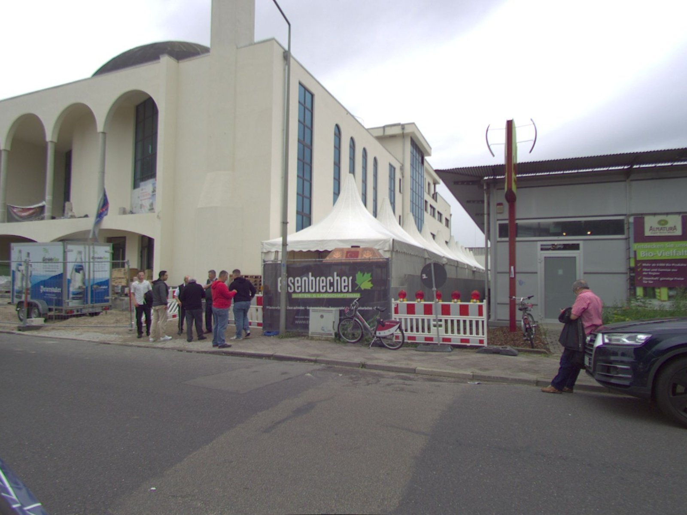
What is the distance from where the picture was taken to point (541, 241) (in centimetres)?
1373

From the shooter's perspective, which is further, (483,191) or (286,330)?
(483,191)

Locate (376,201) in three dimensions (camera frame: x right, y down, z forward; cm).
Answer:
(249, -416, 3244)

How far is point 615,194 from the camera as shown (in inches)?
513

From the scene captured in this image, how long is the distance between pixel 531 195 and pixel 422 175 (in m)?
32.1

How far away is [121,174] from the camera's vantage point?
23977 millimetres

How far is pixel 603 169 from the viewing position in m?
12.9

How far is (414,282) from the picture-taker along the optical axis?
15.5 m

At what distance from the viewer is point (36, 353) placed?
856cm

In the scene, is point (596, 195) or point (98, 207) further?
point (98, 207)

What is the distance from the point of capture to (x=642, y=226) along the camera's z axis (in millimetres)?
12619

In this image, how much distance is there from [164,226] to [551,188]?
644 inches

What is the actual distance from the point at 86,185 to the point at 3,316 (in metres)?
20.4

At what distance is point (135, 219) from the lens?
2084cm

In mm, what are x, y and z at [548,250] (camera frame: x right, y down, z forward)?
(6466, -205, 13605)

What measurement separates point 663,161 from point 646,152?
125 centimetres

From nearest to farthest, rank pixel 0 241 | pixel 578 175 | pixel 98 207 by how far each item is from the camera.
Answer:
pixel 578 175
pixel 98 207
pixel 0 241

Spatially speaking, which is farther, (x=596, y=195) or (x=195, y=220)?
(x=195, y=220)

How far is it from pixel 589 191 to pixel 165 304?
12729 mm

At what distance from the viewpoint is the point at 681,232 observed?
40.3 ft

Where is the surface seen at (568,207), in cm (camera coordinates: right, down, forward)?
(704, -150, 1348)

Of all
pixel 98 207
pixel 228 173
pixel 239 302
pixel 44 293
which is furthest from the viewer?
pixel 98 207

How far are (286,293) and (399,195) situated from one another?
28711mm
